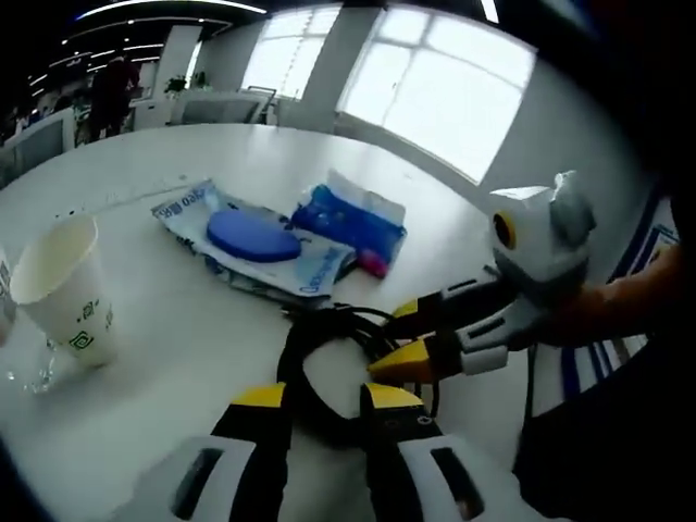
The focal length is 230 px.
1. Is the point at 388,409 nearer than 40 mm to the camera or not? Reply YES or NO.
NO.
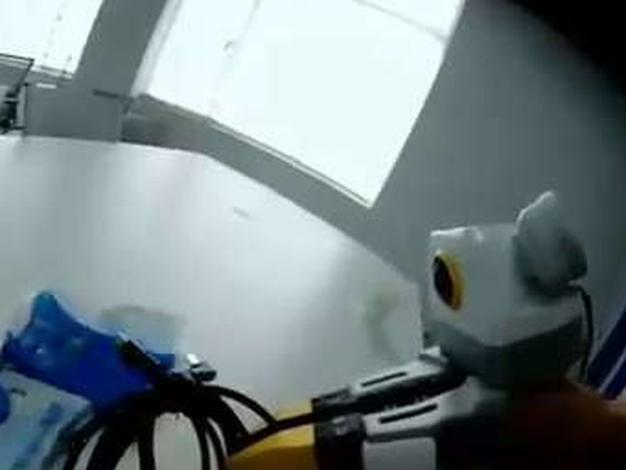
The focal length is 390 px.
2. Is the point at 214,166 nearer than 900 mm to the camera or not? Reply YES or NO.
NO.
